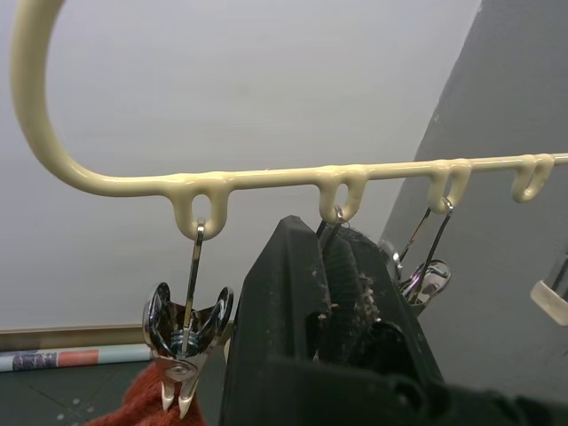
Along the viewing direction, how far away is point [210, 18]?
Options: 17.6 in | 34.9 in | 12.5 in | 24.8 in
24.8 in
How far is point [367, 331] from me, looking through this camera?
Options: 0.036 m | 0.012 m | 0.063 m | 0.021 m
0.063 m
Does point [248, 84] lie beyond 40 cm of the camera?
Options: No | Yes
Yes
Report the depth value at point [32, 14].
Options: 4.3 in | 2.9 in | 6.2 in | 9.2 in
2.9 in
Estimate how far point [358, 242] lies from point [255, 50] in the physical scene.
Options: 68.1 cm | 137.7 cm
68.1 cm
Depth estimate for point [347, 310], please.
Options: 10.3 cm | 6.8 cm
6.8 cm
